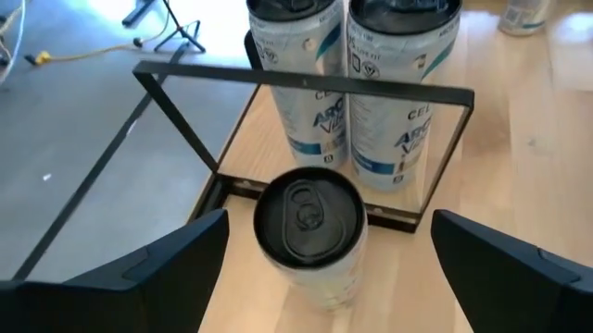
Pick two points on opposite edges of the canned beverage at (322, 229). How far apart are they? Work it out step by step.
Physical size ≈ 5.2 cm
Opposite edges: (281, 272), (357, 193)
Size in the image = √((357 − 281)² + (272 − 193)²) = 110 px
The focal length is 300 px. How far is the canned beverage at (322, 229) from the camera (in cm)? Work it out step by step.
Depth = focal length × physical size / size in the image = 300 × 5.2 / 110 = 14.2 cm
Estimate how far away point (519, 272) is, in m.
0.07
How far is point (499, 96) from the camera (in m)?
0.35
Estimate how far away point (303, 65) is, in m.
0.17
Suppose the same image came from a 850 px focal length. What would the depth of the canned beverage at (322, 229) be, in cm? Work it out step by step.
Depth = focal length × physical size / size in the image = 850 × 5.2 / 110 = 40.2 cm
